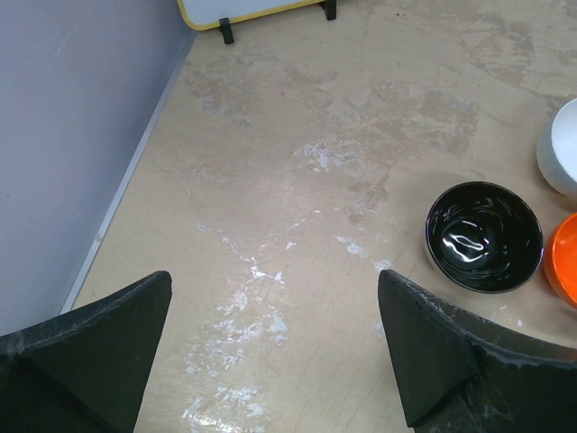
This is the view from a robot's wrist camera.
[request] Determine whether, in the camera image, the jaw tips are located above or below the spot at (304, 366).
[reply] above
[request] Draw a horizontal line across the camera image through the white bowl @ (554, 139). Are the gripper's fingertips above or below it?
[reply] below
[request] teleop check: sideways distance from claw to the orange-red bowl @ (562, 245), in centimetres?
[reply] 29.2 cm to the right
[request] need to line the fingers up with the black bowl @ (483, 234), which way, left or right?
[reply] right
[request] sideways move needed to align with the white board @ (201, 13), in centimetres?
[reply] 10.7 cm to the left
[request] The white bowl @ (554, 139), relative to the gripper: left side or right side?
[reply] right
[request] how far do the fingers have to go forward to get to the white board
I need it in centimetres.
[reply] 41.8 cm
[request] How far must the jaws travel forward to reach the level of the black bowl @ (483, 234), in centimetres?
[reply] 16.0 cm
